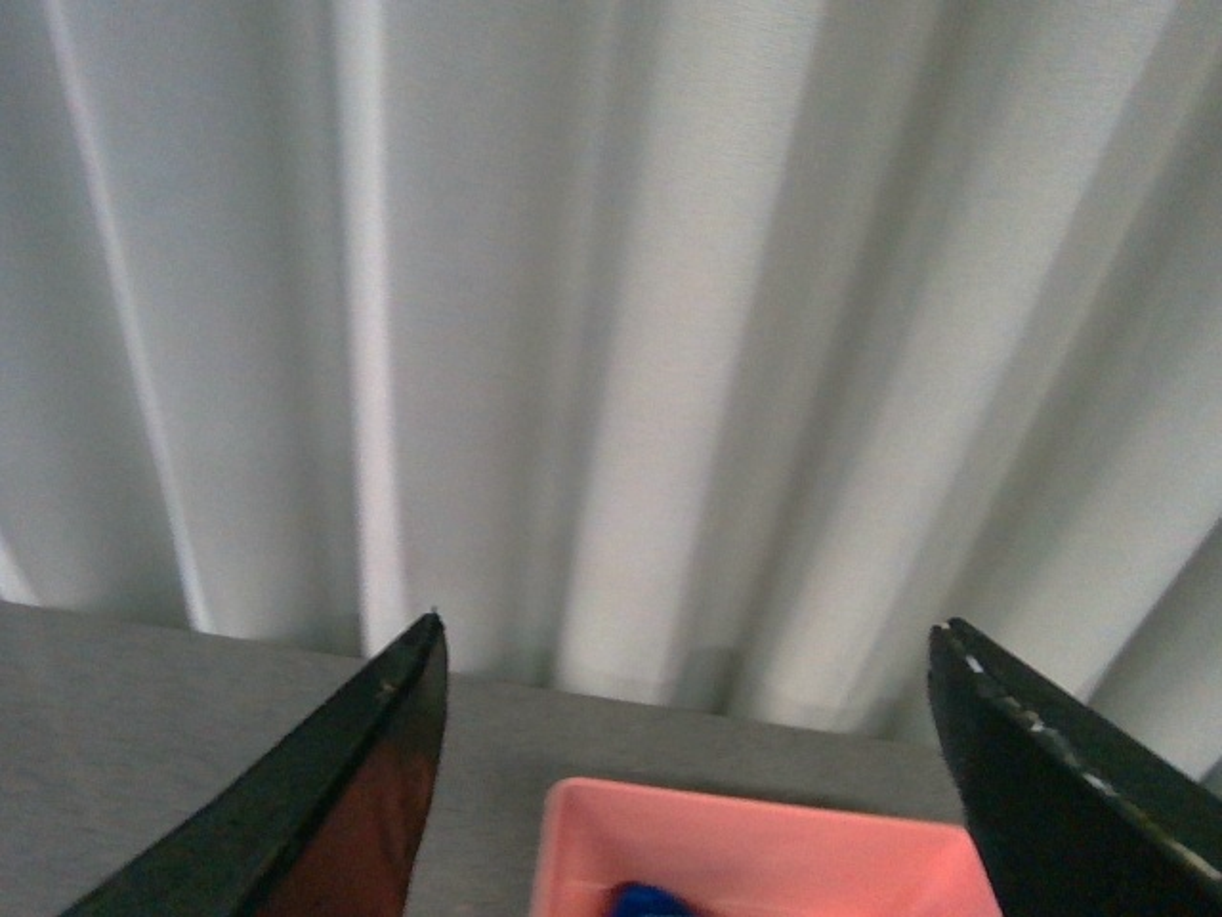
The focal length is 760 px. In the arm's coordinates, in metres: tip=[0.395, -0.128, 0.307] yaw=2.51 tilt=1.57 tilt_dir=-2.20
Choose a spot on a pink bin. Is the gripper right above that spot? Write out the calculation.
Pink bin: pixel (739, 858)
Spot straight below the gripper: below the image
Gap right in the image ≈ 0.120 m
Gap up in the image ≈ 0.205 m
Image right, in the arm's axes = (cos(yaw), sin(yaw)) = (cos(2.51), sin(2.51)) = (-0.807, 0.590)
Image up, in the arm's axes = (-sin(yaw), cos(yaw)) = (-0.590, -0.807)
Move = gap right * image right + gap up * image up = 0.120 * (-0.807, 0.590) + 0.205 * (-0.590, -0.807) = (-0.218, -0.095) m
Goal = tip + move = (0.395, -0.128) + (-0.218, -0.095) = (0.177, -0.223) m
Distance to move = sqrt((-0.218)^2 + (-0.095)^2) = 0.238 m
Lined up (within 0.02 m)? 0.238 >= 0.02, so no
